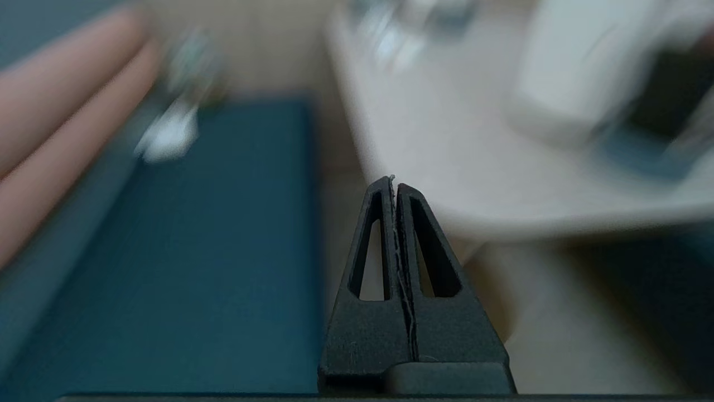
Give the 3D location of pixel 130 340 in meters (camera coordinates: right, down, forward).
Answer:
(-0.397, 0.235, 0.628)

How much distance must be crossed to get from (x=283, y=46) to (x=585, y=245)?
1.360m

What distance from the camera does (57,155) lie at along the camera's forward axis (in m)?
0.721

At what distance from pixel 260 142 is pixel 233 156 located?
10.7 cm

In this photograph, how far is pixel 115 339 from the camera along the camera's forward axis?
0.632 m

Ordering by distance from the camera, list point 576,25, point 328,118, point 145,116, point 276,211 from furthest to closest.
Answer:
1. point 328,118
2. point 145,116
3. point 276,211
4. point 576,25

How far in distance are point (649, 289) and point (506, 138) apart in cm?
84.8

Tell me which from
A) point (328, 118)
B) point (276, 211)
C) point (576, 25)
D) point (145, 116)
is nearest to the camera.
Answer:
point (576, 25)

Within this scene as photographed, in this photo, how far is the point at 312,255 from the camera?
0.791 meters

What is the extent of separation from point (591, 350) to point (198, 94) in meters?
1.561

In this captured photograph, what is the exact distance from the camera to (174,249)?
802mm

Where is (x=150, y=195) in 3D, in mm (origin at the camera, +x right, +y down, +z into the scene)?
(-552, -23, 964)

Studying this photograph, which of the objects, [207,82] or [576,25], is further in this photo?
[207,82]

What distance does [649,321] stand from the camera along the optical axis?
1075 mm

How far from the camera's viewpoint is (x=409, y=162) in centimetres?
50.6

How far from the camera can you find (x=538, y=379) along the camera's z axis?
1082mm

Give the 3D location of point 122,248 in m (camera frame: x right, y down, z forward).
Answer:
(-0.530, 0.098, 0.813)

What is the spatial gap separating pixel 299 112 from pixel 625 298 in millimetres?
1259

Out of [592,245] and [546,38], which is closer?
[546,38]

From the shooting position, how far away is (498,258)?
1.450m

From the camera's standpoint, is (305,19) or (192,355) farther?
(305,19)

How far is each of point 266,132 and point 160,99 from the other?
0.457m

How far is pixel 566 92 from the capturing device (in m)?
0.525
